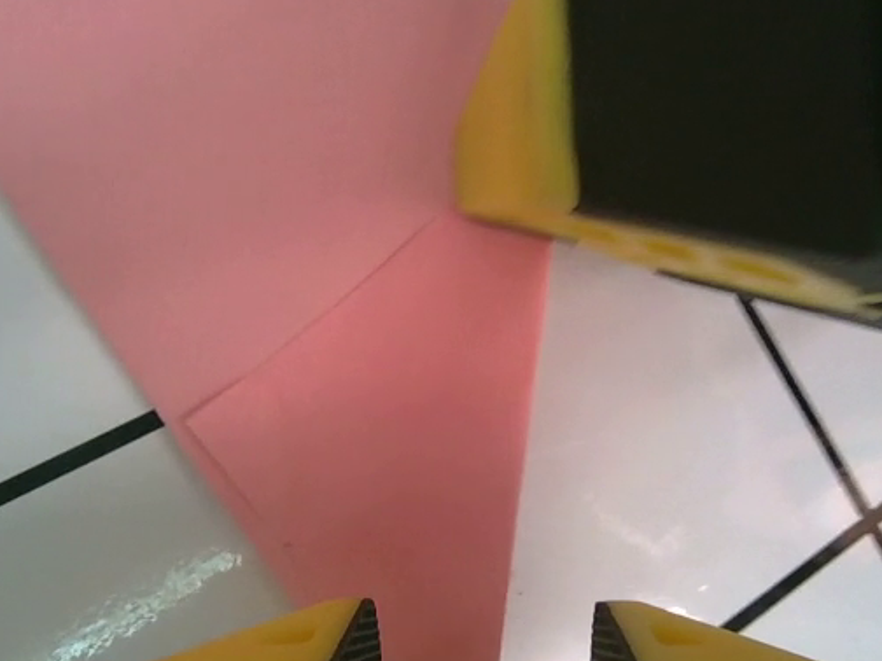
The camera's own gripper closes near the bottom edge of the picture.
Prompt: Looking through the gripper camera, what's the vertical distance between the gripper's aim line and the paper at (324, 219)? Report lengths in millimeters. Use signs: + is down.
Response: -36

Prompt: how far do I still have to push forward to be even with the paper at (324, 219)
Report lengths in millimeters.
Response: 82

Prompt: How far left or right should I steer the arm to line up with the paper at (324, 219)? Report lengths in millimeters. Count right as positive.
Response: -35

